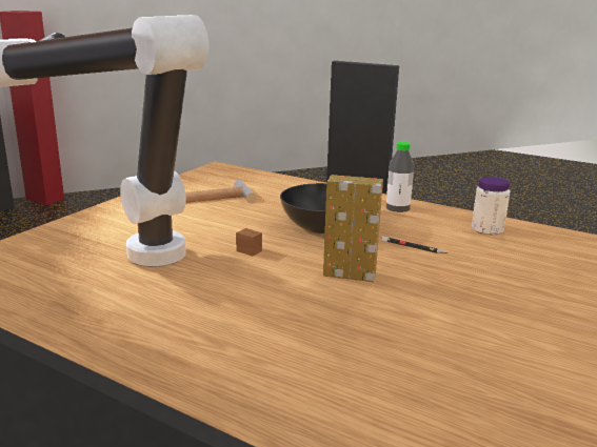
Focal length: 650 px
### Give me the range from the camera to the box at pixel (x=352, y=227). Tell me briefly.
Roughly 113.9 centimetres.

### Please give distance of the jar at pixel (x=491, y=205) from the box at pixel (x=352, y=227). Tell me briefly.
Close to 37.8 centimetres.

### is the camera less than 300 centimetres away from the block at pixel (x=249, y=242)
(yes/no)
yes

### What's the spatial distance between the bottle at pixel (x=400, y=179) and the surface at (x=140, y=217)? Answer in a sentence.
My estimate is 61.6 centimetres.

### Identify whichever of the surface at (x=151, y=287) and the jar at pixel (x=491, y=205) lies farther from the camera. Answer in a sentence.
The jar at pixel (x=491, y=205) is the farther one.

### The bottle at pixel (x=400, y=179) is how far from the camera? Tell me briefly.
Estimated at 148.3 centimetres.

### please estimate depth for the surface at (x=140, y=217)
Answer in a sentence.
I'd estimate 115.9 centimetres.

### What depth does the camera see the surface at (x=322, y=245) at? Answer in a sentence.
It's roughly 131.8 centimetres from the lens.

